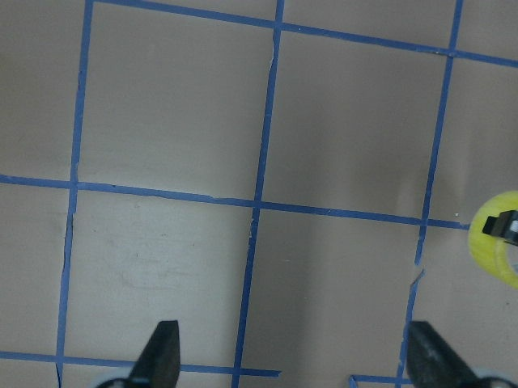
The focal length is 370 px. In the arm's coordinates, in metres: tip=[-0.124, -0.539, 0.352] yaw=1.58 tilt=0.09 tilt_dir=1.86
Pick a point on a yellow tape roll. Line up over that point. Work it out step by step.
Yellow tape roll: at (488, 250)
Where the gripper would land: (247, 217)
Gap right in the picture ≈ 0.232 m
Gap up in the picture ≈ -0.016 m
Picture right, in the arm's axes = (cos(yaw), sin(yaw)) = (cos(1.58), sin(1.58)) = (-0.009, 1.000)
Picture up, in the arm's axes = (-sin(yaw), cos(yaw)) = (-1.000, -0.009)
Move = gap right * picture right + gap up * picture up = 0.232 * (-0.009, 1.000) + (-0.016) * (-1.000, -0.009) = (0.014, 0.232) m
Goal = tip + move = (-0.124, -0.539) + (0.014, 0.232) = (-0.110, -0.307) m
Distance to move = sqrt(0.014^2 + 0.232^2) = 0.232 m
Lined up before the move (within 0.02 m)? 0.232 >= 0.02, so no
